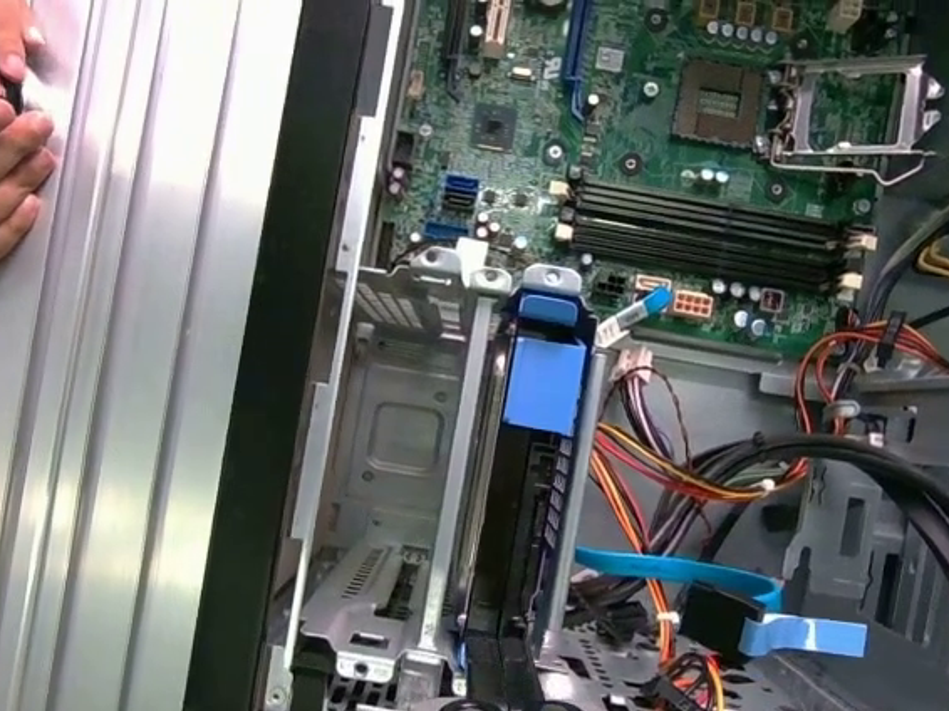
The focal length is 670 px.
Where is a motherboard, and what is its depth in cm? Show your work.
Location: (609, 138)
Edge pixels: (400, 104), (879, 187)
Size in pixels = sqrt((879 - 400)^2 + (187 - 104)^2) = 486 px
Actual size ≈ 24.7 cm
Depth = focal length * actual size / size in pixels = 670 * 24.7 / 486 = 34.1 cm
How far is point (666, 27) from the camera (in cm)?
33.6
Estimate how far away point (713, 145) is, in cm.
33.6
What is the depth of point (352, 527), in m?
0.351
